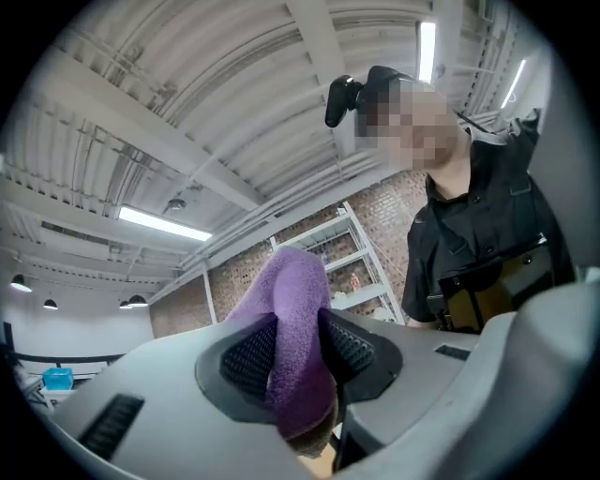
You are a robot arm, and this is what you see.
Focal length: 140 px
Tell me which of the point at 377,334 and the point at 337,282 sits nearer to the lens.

point at 377,334

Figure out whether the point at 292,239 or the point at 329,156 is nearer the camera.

point at 292,239

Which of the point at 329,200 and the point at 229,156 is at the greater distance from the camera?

point at 329,200

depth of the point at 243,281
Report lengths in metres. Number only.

2.42

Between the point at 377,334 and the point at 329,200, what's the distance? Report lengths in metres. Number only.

2.25

